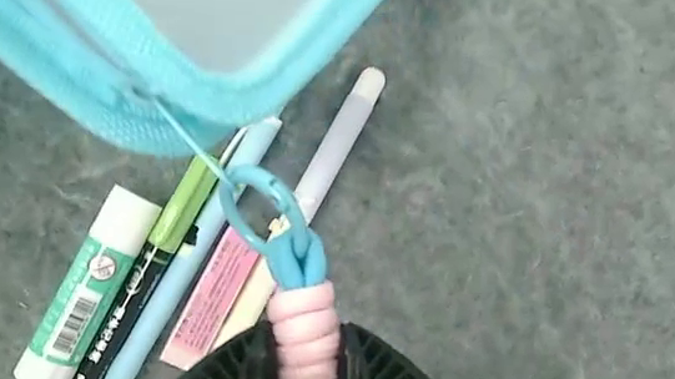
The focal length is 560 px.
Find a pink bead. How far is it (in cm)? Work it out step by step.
Pixel: (305, 331)
Edge pixels: (278, 367), (335, 366)
Size in the image = sqrt((335 - 278)**2 + (367 - 366)**2) = 57 px
Actual size ~ 1.3 cm
Depth = focal length * actual size / size in the image = 560 * 1.3 / 57 = 12.8 cm
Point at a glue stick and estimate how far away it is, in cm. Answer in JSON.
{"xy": [72, 299], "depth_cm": 22.0}
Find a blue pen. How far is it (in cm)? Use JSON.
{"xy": [186, 268], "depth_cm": 23.3}
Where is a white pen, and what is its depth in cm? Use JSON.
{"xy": [336, 142], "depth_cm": 23.7}
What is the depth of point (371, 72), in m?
0.242
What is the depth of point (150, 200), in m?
0.232
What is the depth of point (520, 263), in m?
0.265
